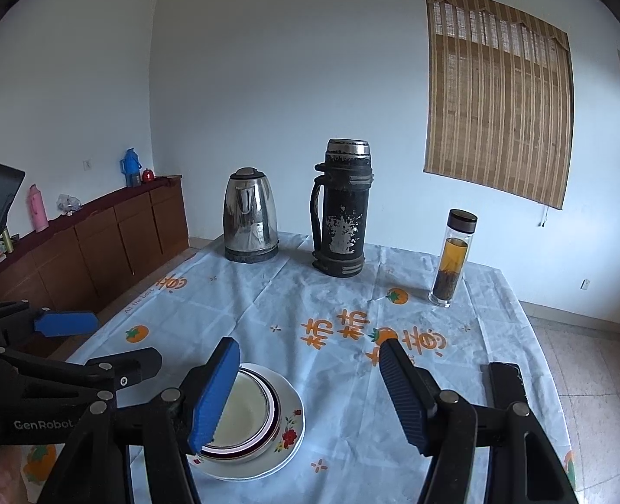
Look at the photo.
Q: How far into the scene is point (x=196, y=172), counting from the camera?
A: Roughly 7.6 ft.
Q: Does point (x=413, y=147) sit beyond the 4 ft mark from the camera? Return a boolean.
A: True
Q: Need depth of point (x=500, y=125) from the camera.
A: Roughly 4.4 ft.
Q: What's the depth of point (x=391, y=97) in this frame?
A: Roughly 5.1 ft.
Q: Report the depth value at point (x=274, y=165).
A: Roughly 6.7 ft.
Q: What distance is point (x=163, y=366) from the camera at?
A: Roughly 1.3 ft.
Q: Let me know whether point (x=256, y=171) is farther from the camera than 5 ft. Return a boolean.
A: False
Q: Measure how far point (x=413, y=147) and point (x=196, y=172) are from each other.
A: Roughly 6.3 ft.
